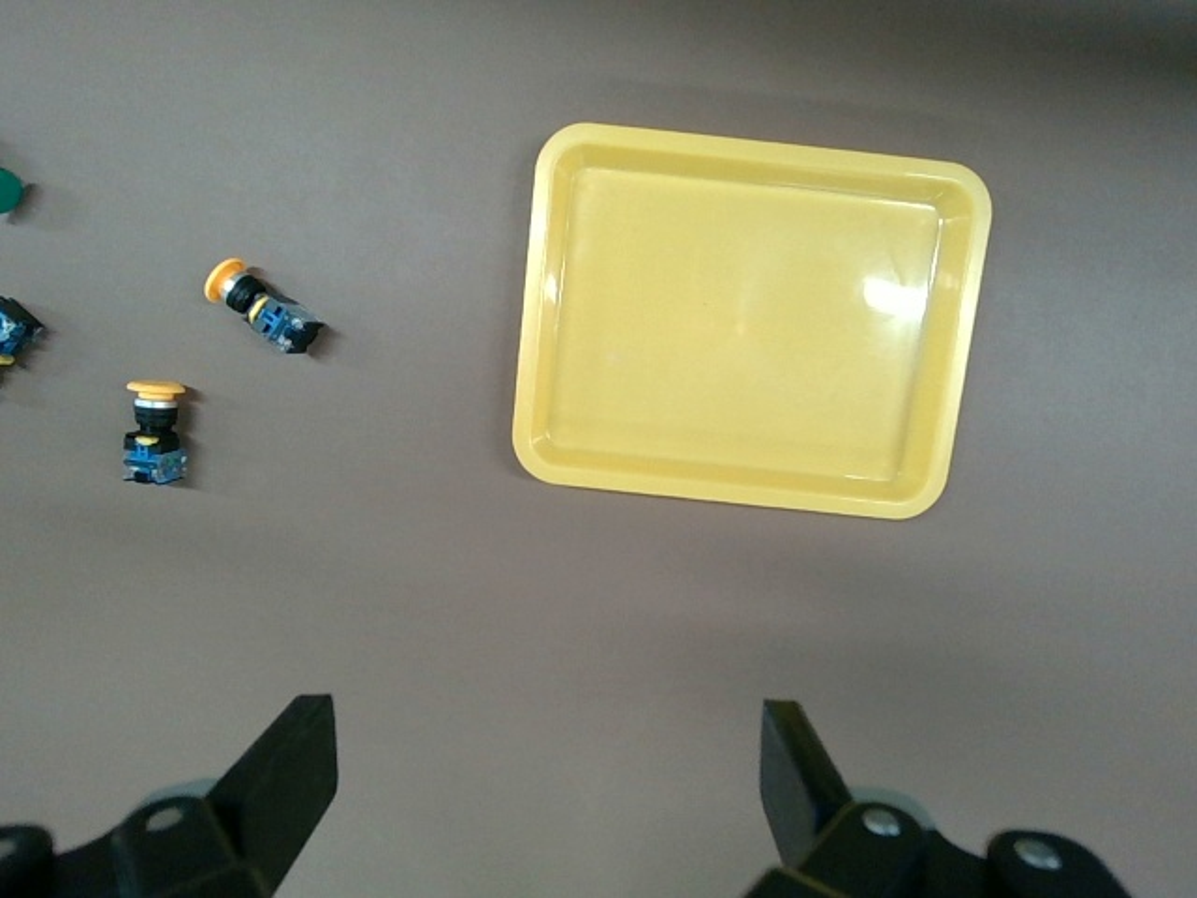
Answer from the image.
Give me the depth of the yellow tray. Give it in cm. Use a full sentence.
Answer: The camera is separated from the yellow tray by 56 centimetres.
Does the width of the yellow tray exceed 20 centimetres?
Answer: Yes.
